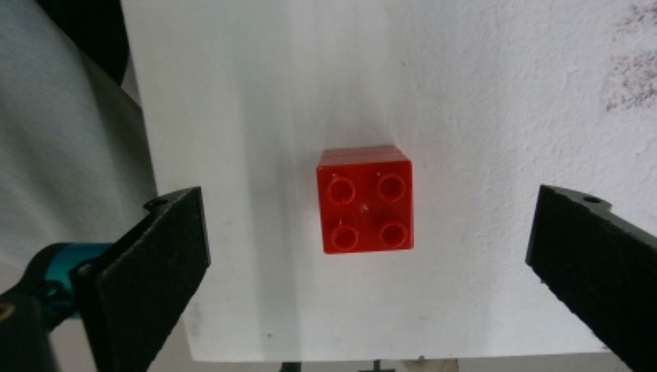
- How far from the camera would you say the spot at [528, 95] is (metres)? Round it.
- 0.15 meters
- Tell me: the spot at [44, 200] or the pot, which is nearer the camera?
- This image doesn't seem to have a pot in it.
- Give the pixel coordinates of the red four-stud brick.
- [364, 200]
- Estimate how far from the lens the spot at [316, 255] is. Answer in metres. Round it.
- 0.16 meters
